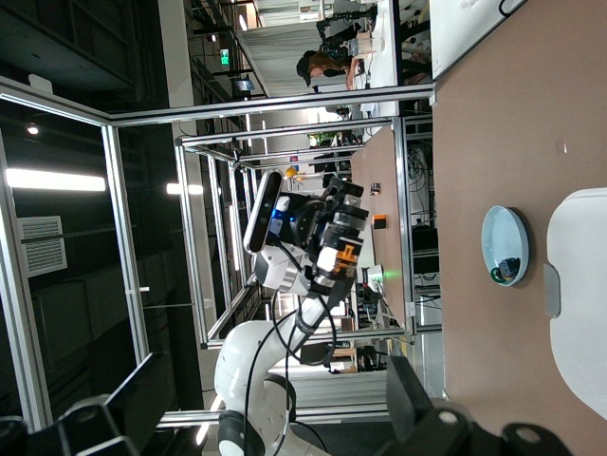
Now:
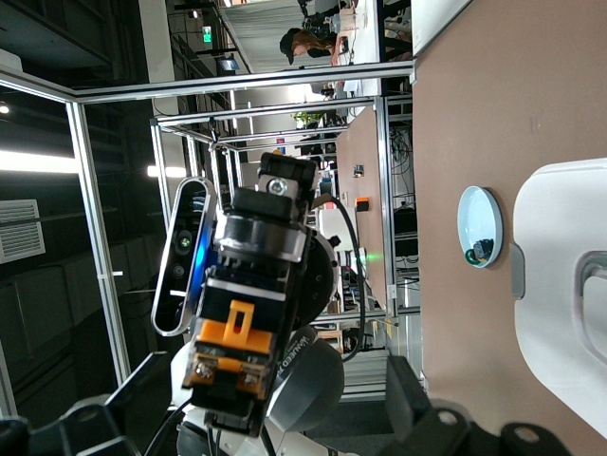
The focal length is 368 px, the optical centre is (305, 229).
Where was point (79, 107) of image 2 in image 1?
[113, 130]
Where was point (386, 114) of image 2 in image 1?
[404, 134]
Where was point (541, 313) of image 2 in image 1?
[577, 331]
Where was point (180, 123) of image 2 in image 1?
[201, 143]
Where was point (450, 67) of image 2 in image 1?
[472, 91]
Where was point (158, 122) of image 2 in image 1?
[182, 142]
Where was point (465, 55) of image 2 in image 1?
[487, 80]
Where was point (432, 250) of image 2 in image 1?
[455, 268]
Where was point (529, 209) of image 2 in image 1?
[563, 231]
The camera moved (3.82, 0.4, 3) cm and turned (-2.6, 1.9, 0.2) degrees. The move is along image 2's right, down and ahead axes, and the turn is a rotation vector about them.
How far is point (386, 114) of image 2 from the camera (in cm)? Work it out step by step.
Match in image 1: (404, 134)
Lens distortion: small
Without the rotation = (404, 134) rotated by (2.6, -1.9, -0.2) degrees = (392, 117)
Parallax in x = 392 - 386 = 6 px, too small to triangulate
Estimated depth: about 193.7 cm
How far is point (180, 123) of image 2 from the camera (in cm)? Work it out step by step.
Match in image 1: (201, 143)
Lens distortion: small
Without the rotation = (201, 143) rotated by (2.6, -1.9, -0.2) degrees = (186, 125)
Parallax in x = 186 - 180 = 6 px, too small to triangulate
Estimated depth: about 199.6 cm
